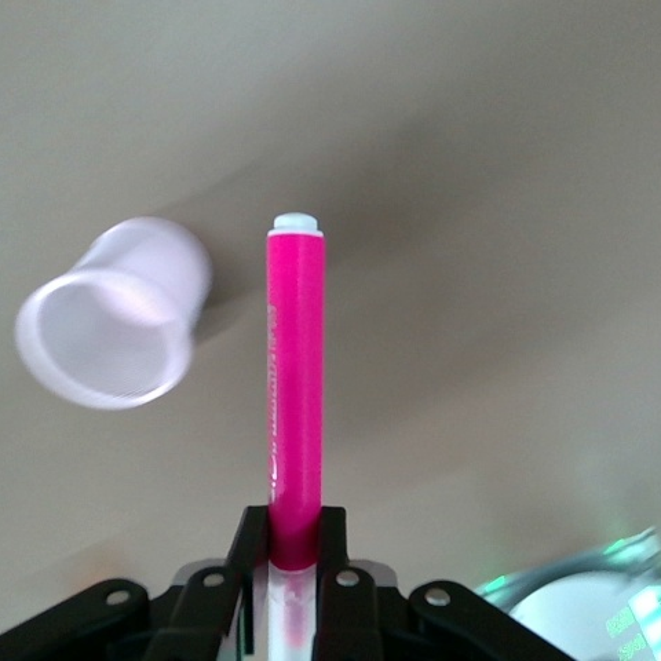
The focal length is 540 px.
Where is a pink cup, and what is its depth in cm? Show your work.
Pixel: (108, 332)
Opposite edges: (46, 387), (206, 252)
Size in pixels = √((206 - 46)² + (387 - 252)²) = 209 px
Physical size ≈ 13.6 cm
Depth = focal length · physical size / size in pixels = 540 · 13.6 / 209 = 35.1 cm
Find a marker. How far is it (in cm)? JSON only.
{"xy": [294, 373], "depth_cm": 13.6}
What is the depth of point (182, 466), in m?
0.488
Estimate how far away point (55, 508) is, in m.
0.516
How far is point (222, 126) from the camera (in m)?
0.331
